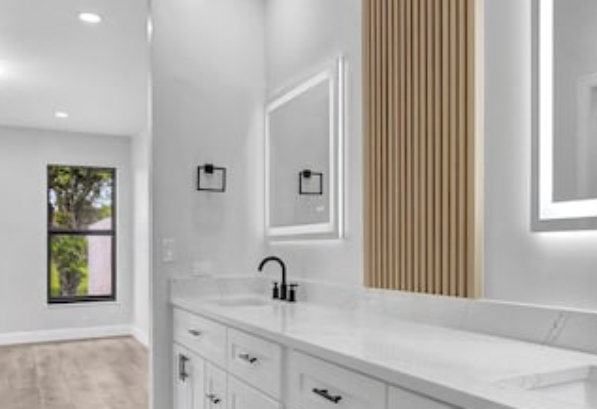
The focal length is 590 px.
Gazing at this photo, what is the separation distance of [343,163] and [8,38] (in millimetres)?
3263

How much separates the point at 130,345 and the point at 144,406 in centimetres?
276

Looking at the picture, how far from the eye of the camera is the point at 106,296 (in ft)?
25.8

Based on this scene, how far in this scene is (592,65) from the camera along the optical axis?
4.99 ft

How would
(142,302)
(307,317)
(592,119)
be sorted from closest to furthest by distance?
(592,119), (307,317), (142,302)

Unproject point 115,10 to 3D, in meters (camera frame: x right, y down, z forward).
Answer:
(-1.19, -1.26, 4.16)

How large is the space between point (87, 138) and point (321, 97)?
5.72 metres

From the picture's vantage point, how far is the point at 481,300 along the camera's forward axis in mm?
1791

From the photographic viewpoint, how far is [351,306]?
2.49m

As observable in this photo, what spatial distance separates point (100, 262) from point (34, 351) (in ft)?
5.08

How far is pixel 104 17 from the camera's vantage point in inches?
169

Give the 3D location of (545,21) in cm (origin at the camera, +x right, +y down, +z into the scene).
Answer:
(69, -50, 166)

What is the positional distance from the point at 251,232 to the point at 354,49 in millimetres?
1267

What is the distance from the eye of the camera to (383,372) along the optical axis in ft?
4.10

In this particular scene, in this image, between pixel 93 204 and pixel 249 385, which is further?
pixel 93 204

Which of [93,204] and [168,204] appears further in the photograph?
[93,204]

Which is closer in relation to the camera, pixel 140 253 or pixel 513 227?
pixel 513 227

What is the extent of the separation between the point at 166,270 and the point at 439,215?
172cm

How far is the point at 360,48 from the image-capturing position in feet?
8.48

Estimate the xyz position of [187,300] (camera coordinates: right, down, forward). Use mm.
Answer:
(-551, 491, 2946)

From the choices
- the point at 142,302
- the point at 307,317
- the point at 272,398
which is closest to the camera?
the point at 272,398

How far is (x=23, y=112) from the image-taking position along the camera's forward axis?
684 cm

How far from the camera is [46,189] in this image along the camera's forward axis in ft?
24.9
